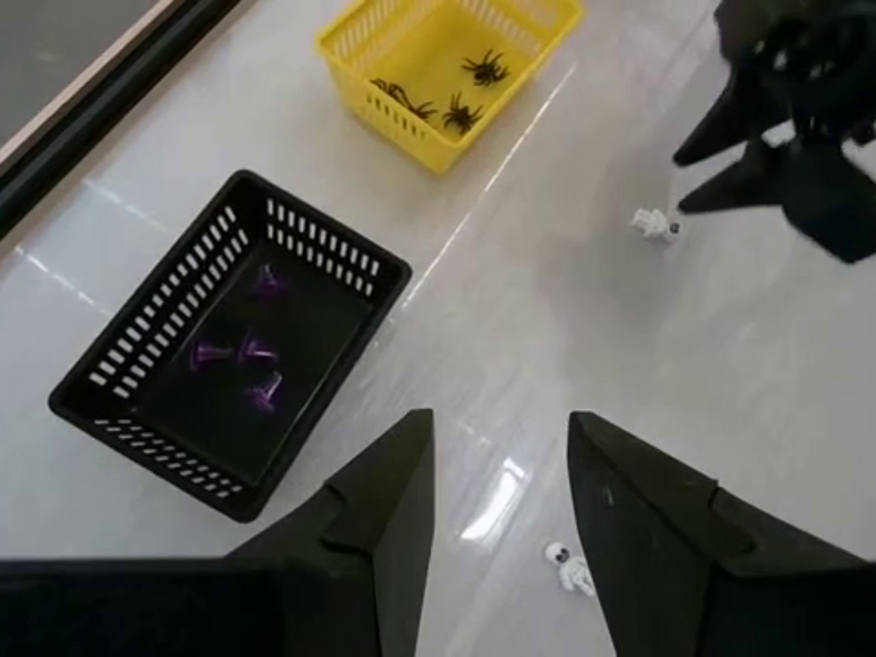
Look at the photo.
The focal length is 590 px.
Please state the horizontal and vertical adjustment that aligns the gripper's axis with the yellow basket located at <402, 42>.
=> left: 0.046 m / up: 0.108 m
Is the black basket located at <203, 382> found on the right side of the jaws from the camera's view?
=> no
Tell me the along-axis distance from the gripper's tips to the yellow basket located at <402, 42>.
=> 0.373 m
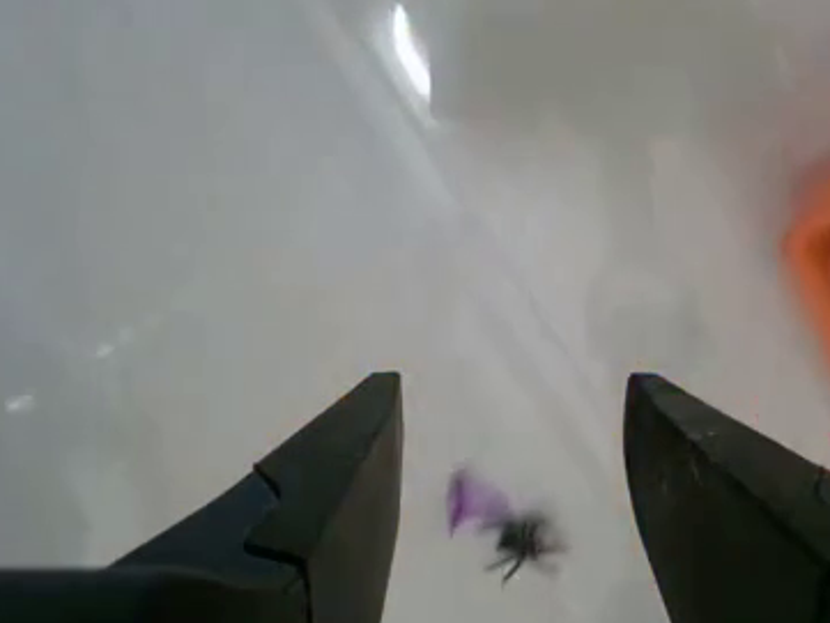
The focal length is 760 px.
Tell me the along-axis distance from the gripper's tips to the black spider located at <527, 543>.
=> 0.138 m
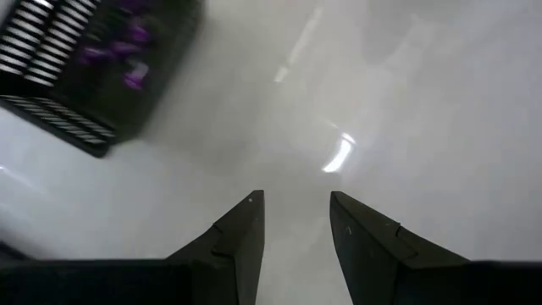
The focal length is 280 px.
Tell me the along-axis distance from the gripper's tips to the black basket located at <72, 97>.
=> 0.139 m
